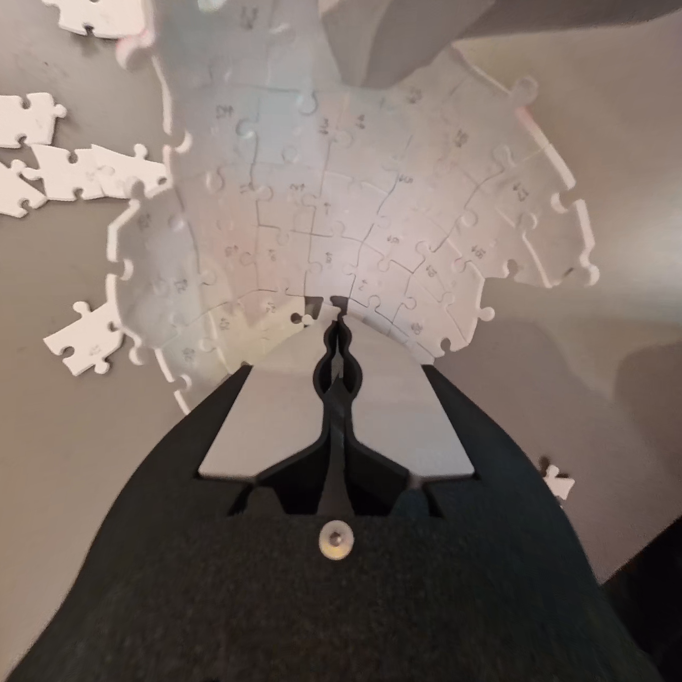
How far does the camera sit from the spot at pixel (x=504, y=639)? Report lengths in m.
Approximately 0.039 m
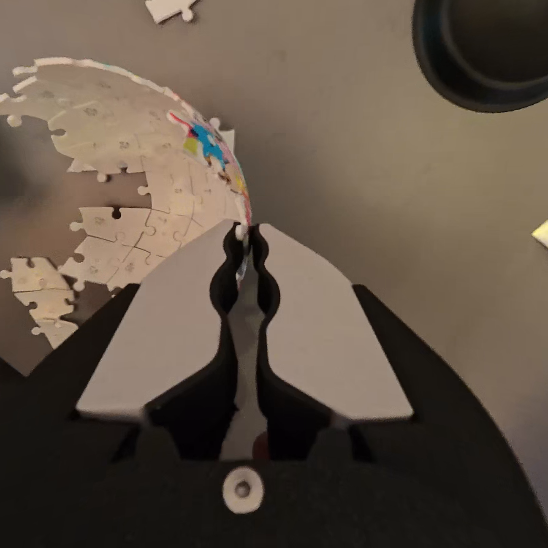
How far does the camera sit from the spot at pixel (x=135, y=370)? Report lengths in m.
Approximately 0.069 m
